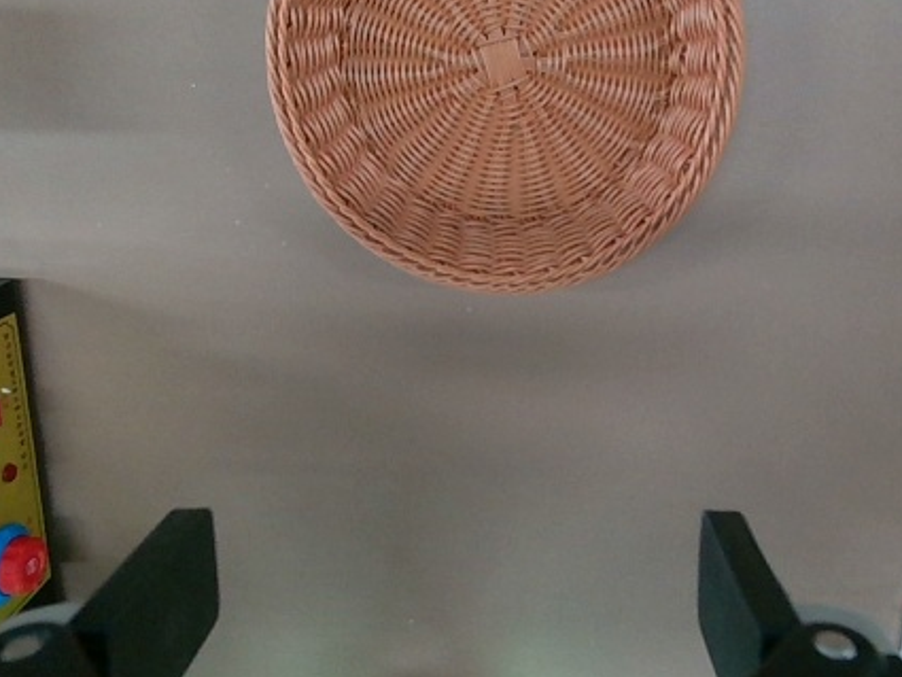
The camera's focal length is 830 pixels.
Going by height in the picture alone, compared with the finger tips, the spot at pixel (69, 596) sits lower.
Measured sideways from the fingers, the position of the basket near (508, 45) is 0.3 cm right.
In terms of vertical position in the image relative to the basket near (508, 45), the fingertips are further down.
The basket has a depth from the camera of 53.8 cm.
